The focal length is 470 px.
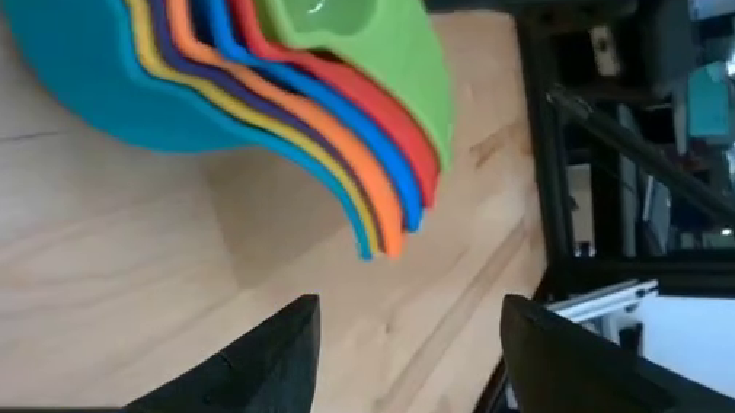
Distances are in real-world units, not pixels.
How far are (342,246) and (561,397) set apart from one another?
15.3 cm

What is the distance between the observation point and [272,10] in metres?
0.09

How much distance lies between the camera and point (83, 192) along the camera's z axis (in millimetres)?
126

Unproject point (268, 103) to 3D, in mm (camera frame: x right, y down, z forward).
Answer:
(-21, -22, 103)

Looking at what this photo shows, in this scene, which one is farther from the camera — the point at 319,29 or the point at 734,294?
the point at 734,294

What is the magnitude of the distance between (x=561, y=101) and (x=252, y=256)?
0.43 metres

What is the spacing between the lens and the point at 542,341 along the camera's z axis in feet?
0.27

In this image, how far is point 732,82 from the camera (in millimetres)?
924

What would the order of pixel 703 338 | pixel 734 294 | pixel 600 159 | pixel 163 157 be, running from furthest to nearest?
pixel 703 338 → pixel 600 159 → pixel 734 294 → pixel 163 157

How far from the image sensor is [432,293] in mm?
303

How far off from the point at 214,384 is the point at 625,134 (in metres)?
0.52

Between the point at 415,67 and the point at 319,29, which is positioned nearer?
the point at 319,29

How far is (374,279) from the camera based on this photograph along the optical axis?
0.802 feet

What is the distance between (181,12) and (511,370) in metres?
0.10

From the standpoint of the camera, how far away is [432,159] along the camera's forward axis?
0.516ft

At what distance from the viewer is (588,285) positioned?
1.762 feet

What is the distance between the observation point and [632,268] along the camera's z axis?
1.699 ft

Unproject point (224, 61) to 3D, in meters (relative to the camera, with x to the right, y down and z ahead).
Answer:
(-0.027, -0.027, 0.090)

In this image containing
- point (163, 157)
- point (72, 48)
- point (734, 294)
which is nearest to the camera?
point (72, 48)

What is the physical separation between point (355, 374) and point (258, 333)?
0.512 feet

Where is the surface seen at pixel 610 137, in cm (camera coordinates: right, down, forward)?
(25.3, -7.1, 49.3)

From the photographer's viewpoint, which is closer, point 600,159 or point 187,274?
point 187,274

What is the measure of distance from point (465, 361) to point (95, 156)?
288mm
